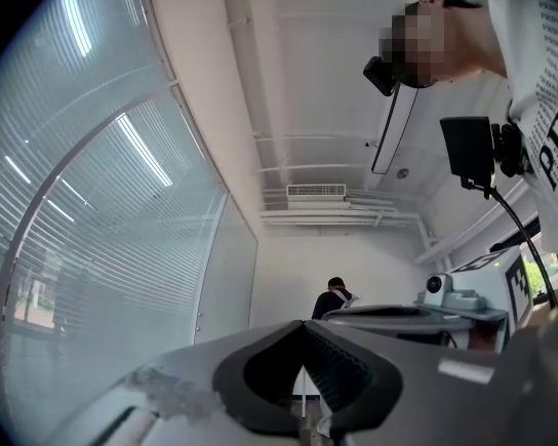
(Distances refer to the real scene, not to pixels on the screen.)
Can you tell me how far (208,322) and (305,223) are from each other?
5.683 ft

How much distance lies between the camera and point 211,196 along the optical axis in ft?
4.243

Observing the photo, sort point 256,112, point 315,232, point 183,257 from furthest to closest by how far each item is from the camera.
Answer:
1. point 315,232
2. point 256,112
3. point 183,257

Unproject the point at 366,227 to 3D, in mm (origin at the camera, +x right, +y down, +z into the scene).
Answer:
(1537, 51, 2463)

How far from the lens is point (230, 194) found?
156.9 centimetres

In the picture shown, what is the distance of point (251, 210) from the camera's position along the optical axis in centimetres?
204.9

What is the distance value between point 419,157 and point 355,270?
1.982m

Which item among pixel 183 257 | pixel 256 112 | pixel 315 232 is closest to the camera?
pixel 183 257

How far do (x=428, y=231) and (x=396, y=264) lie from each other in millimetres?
921

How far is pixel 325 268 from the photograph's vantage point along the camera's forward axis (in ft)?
7.131

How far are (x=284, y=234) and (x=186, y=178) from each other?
1726 mm

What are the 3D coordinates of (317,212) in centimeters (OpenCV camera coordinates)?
(54.6, -15.2, 216.3)

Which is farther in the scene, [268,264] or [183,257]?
[268,264]

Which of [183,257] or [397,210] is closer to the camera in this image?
[183,257]

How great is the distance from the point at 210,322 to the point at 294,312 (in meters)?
1.209

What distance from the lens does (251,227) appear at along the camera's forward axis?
2.091 meters

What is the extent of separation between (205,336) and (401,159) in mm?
3083

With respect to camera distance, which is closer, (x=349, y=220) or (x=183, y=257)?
(x=183, y=257)

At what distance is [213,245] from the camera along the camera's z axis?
127.3 centimetres

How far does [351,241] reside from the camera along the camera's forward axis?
2354 millimetres

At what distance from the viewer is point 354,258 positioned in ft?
7.272

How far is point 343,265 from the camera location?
217.7cm

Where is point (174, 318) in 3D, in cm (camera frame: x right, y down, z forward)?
(-65.4, 56.1, 76.4)
